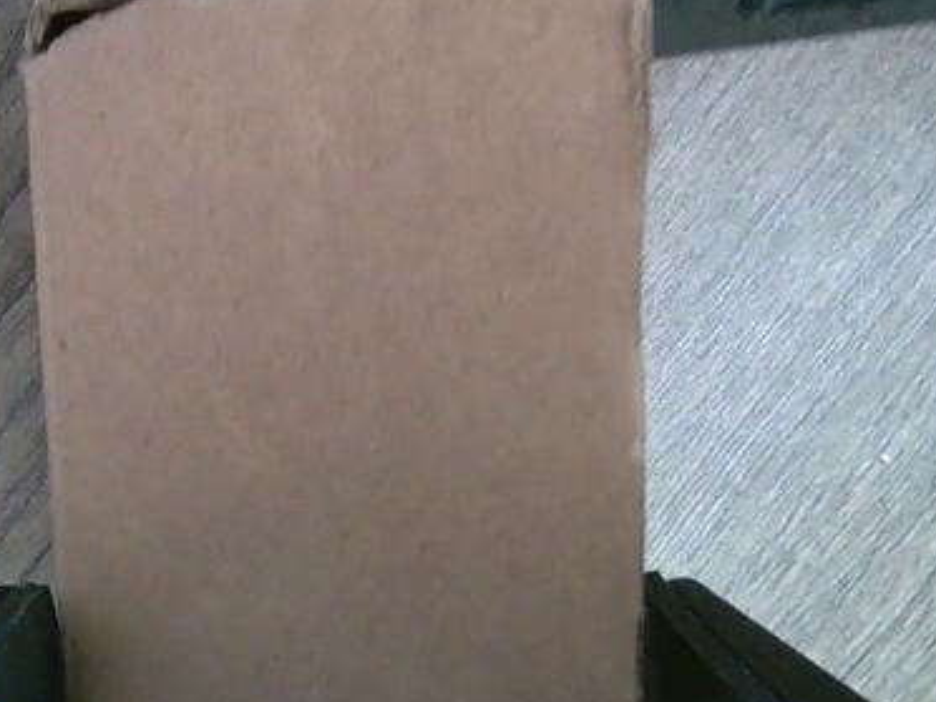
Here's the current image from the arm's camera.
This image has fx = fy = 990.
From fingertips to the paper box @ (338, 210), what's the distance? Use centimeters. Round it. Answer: 5
